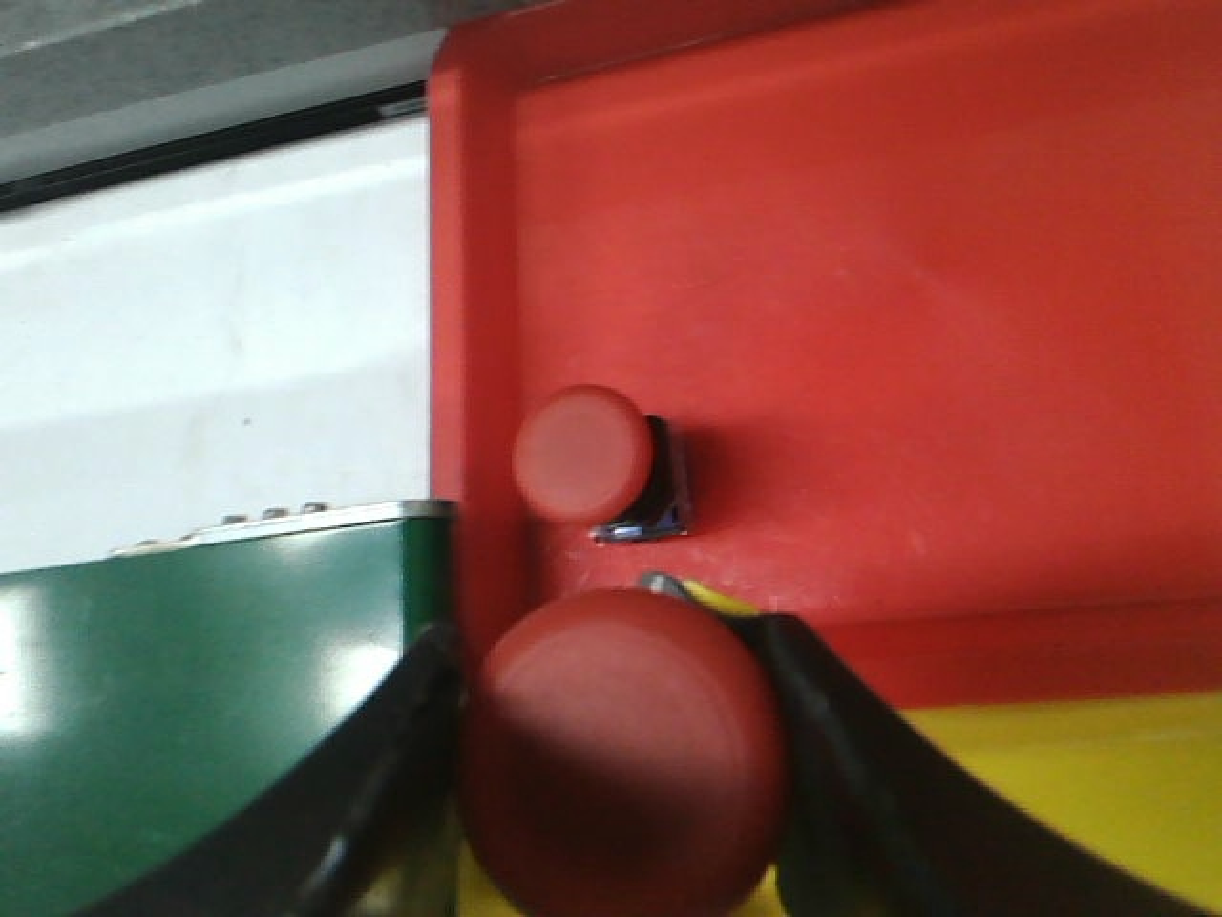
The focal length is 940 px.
Prompt: Find the true width of the red button at (x=583, y=449). Reply in plain English.
Response: My estimate is 3.7 centimetres.

Prompt: Estimate how far the red tray at (x=892, y=247) lies from the red button at (x=583, y=449) in the physical scene. Reply in plain English.
Response: Estimated: 13.6 centimetres.

Prompt: From where the camera stands, is the red tray or the red button at (x=583, y=449) closer? Reply in plain English.
Response: I'd say the red button.

